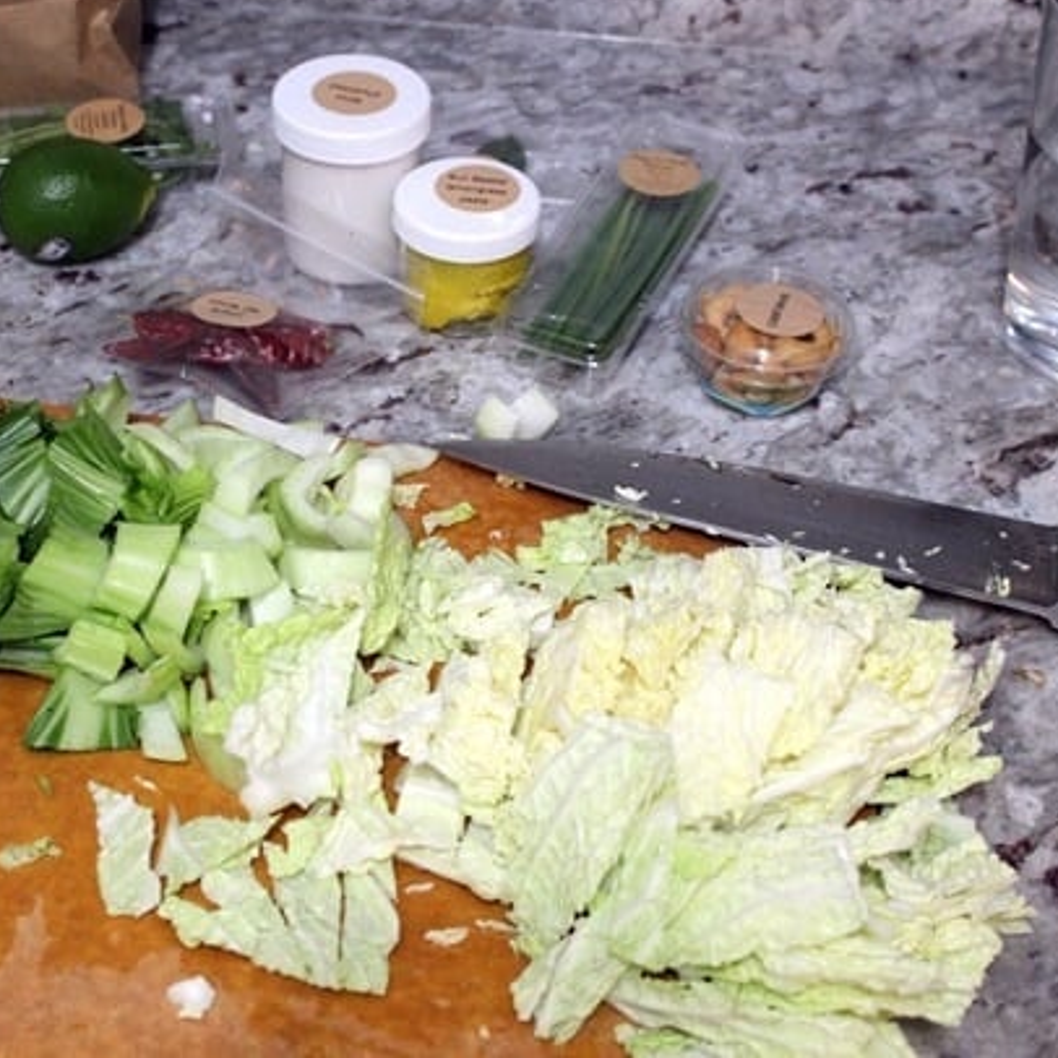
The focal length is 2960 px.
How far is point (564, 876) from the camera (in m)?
0.82
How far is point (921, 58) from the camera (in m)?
1.14
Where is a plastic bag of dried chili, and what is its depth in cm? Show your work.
Location: (228, 342)
Opposite edges: (105, 345), (332, 350)
Span in the image = √((332 − 105)² + (350 − 345)²) = 227 px
Physical span ≈ 7.7 cm
Distance = focal length × physical span / span in the image = 2960 × 7.7 / 227 = 100.4 cm
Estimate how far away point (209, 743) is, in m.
0.87
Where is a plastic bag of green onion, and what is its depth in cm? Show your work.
Location: (618, 254)
Opposite edges: (540, 350), (704, 144)
Span in the image = √((704 − 540)² + (350 − 144)²) = 263 px
Physical span ≈ 9.2 cm
Distance = focal length × physical span / span in the image = 2960 × 9.2 / 263 = 103.5 cm
